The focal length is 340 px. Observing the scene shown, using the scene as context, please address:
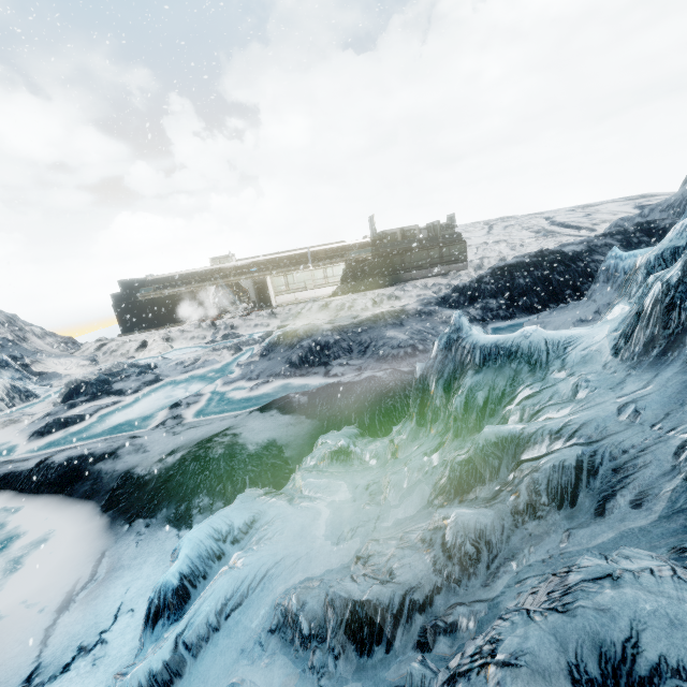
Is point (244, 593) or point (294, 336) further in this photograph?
point (294, 336)

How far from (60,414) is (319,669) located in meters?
17.0

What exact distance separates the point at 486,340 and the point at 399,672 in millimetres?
3518

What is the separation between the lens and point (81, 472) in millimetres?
9258

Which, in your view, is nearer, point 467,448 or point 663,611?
point 663,611

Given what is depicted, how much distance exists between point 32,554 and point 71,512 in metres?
1.02

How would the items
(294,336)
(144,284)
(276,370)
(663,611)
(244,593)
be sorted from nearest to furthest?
(663,611)
(244,593)
(276,370)
(294,336)
(144,284)

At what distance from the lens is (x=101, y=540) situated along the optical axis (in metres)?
6.91

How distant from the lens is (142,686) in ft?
12.4

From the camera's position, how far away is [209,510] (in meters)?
6.82

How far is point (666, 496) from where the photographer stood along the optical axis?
208 cm

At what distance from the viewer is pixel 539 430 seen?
310 centimetres

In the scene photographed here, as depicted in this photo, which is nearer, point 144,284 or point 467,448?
point 467,448

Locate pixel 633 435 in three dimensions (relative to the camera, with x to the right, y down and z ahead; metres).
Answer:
(2.11, 0.67, 2.50)

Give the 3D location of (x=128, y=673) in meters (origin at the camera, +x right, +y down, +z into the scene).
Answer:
(-2.57, 3.95, 4.11)

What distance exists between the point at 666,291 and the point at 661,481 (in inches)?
63.3

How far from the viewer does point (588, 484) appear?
251cm

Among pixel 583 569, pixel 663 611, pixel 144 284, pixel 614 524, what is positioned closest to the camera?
pixel 663 611

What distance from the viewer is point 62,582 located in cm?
614

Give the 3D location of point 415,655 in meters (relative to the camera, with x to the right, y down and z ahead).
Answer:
(0.55, 2.38, 2.62)

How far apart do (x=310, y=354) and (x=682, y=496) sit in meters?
13.5

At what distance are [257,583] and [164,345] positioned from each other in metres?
24.1

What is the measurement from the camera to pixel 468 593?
264cm
